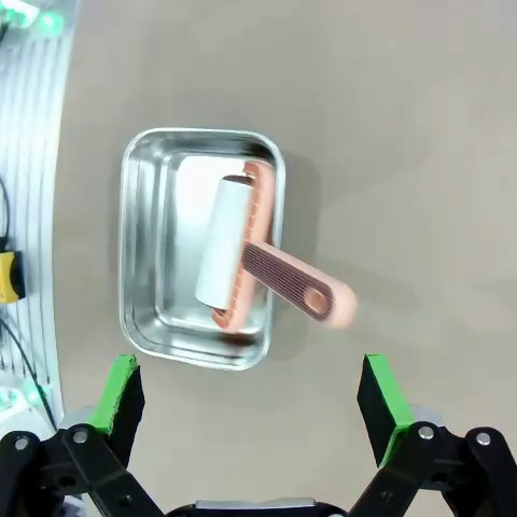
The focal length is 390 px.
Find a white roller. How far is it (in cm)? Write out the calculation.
Location: (213, 282)
Endpoints: (210, 306), (237, 182)
Size in pixels = sqrt((237 - 210)**2 + (306 - 182)**2) = 127 px
True size ~ 10.0 cm
Distance from the camera = focal length * true size / size in pixels = 390 * 10.0 / 127 = 30.7 cm
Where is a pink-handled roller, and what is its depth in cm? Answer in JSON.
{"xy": [238, 259], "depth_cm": 29.4}
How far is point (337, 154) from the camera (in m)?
0.320
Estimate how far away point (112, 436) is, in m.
0.096
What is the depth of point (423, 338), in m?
0.331
